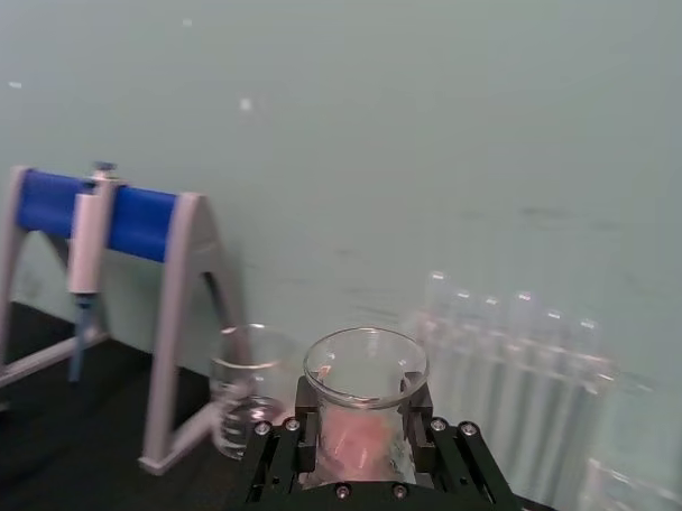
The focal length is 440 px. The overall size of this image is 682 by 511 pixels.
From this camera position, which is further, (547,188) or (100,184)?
(100,184)

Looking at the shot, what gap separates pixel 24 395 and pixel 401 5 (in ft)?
2.014

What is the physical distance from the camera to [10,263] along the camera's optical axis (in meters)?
0.538

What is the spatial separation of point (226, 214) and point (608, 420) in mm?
442

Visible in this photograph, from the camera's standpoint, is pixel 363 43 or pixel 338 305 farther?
pixel 338 305

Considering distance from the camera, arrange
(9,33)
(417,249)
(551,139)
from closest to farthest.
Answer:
(551,139)
(417,249)
(9,33)

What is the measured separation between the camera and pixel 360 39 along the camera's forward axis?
39.8 cm

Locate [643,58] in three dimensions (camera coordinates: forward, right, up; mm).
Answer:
(309, 214, 140)

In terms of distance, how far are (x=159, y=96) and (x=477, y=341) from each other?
1.488 feet

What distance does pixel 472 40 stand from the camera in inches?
14.01

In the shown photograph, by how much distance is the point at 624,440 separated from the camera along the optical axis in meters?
0.382

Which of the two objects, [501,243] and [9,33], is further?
[9,33]

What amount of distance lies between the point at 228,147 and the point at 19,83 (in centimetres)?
39.3

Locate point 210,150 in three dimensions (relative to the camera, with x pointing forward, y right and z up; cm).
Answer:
(51.3, -15.2, 12.2)

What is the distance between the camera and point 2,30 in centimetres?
62.4

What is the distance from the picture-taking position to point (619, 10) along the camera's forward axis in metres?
0.308

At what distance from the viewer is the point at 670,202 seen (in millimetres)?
323

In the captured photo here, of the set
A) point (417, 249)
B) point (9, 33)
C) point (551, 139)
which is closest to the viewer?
point (551, 139)

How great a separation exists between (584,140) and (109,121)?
555 mm

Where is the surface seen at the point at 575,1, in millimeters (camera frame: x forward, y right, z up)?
(318, 172, 186)

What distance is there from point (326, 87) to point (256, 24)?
0.104m

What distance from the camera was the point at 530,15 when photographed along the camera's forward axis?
1.093 feet

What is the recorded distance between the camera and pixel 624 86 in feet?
1.042
